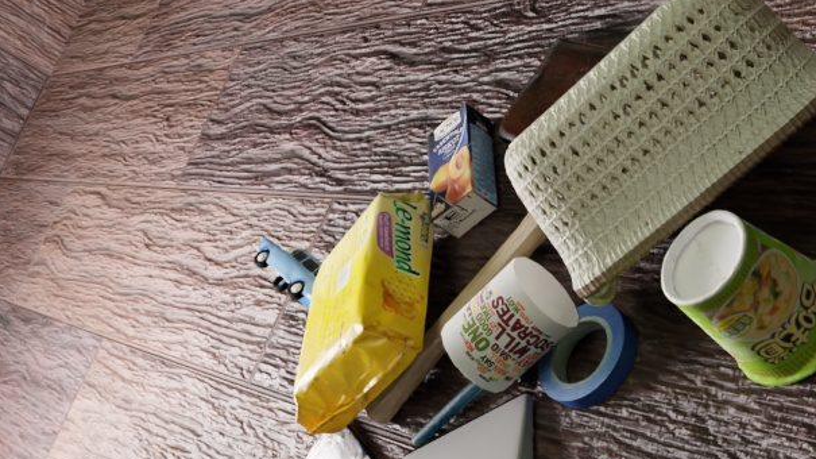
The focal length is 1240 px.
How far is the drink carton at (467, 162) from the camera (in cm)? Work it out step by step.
Edges: (461, 104), (469, 230)
Actual size parallel to the image plane ≈ 12.9 cm
Size in the image = √((469 - 461)² + (230 - 104)²) = 126 px
Depth = focal length · actual size / size in the image = 1240 · 12.9 / 126 = 127.0 cm
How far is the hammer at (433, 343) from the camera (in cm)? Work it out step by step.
Edges: (539, 224), (372, 420)
Actual size parallel to the image plane ≈ 23.8 cm
Size in the image = √((539 - 372)² + (420 - 224)²) = 257 px
Depth = focal length · actual size / size in the image = 1240 · 23.8 / 257 = 114.8 cm
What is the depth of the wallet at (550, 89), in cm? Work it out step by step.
Edges: (499, 137), (610, 32)
Actual size parallel to the image plane ≈ 14.7 cm
Size in the image = √((610 - 499)² + (137 - 32)²) = 153 px
Depth = focal length · actual size / size in the image = 1240 · 14.7 / 153 = 119.1 cm
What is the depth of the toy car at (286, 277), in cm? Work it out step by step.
Edges: (256, 251), (313, 284)
Actual size parallel to the image plane ≈ 7.4 cm
Size in the image = √((313 - 256)² + (284 - 251)²) = 66 px
Depth = focal length · actual size / size in the image = 1240 · 7.4 / 66 = 139.0 cm
